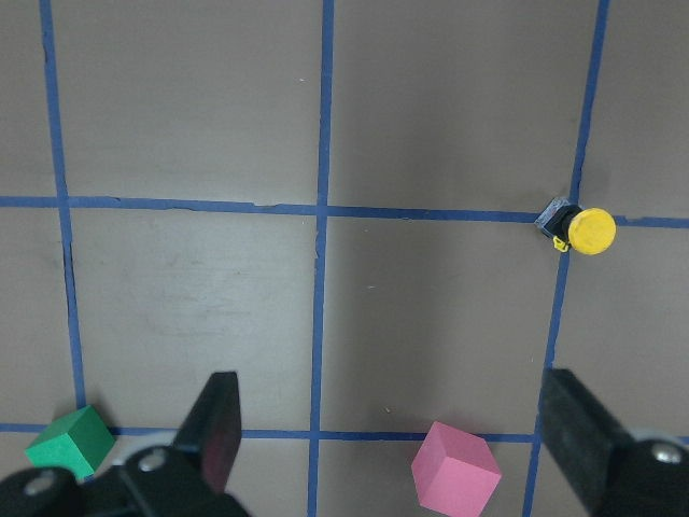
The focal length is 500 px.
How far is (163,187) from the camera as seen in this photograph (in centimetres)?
46.1

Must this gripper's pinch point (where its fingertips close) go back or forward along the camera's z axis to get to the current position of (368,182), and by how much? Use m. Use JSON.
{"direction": "forward", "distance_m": 0.307}

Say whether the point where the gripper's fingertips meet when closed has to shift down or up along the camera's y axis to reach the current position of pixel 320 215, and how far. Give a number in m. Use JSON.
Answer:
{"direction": "up", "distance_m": 0.077}

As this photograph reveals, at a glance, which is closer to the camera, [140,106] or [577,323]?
[140,106]

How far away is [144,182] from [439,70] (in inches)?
11.19

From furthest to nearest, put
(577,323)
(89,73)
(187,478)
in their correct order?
(577,323)
(89,73)
(187,478)

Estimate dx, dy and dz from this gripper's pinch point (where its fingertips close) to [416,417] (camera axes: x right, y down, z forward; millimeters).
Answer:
(54, 129, 366)

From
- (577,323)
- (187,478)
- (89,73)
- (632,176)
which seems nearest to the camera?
(187,478)

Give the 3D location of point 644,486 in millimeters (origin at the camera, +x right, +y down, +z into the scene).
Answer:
(50, 40, 86)

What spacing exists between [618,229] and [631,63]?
0.152 metres

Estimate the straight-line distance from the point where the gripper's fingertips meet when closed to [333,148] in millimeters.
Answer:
330

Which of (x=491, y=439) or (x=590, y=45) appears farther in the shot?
(x=491, y=439)

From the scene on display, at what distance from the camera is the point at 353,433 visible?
0.528m

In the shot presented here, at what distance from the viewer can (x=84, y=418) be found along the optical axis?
49.1 centimetres

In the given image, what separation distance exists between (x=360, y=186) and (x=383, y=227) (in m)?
0.045

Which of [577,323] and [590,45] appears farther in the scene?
[577,323]

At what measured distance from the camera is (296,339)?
501 mm

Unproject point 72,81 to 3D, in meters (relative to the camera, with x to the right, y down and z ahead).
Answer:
(-0.244, -0.153, 0.436)

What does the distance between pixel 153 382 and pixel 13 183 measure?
227 millimetres

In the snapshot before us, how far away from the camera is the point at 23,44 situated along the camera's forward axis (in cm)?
42.7

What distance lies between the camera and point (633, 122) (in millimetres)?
462

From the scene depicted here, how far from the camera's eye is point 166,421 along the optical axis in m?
0.518

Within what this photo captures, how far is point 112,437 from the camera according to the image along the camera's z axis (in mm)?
518

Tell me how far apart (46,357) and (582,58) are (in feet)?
1.902

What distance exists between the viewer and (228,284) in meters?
0.485

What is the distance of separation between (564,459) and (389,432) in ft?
1.391

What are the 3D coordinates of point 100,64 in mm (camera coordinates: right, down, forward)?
(-218, -166, 433)
